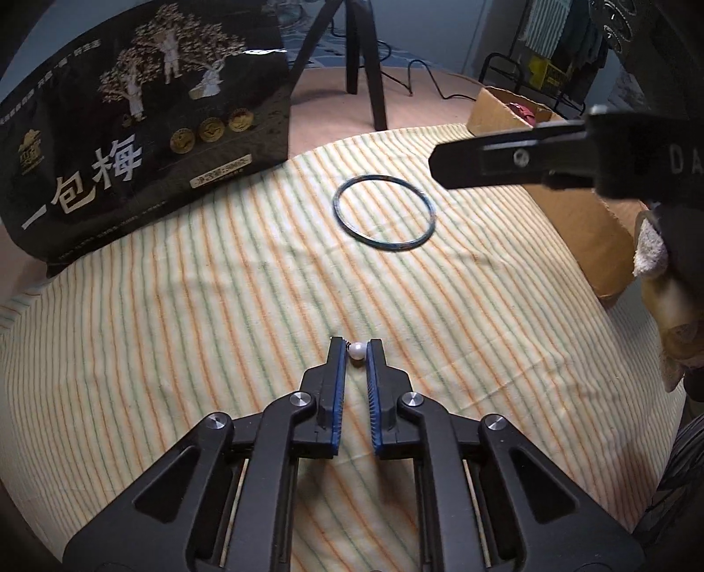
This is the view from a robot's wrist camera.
which nearer the spot at x=569, y=373 or the spot at x=399, y=473:
The spot at x=399, y=473.
the pearl earring located at x=355, y=352 depth from viewpoint:
4.7 in.
the striped cloth located at x=175, y=330 camera depth:
4.5 in.
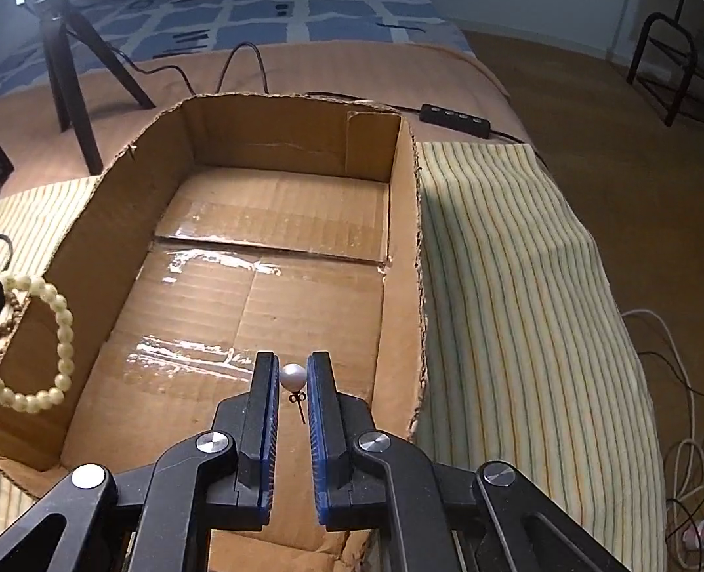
which nearer the wooden floor located at x=596, y=100 or the spot at x=55, y=42:
The spot at x=55, y=42.
the spot at x=510, y=46 depth from viewpoint:
52.5 in.
the spot at x=591, y=461 camera depth:
7.3 in.
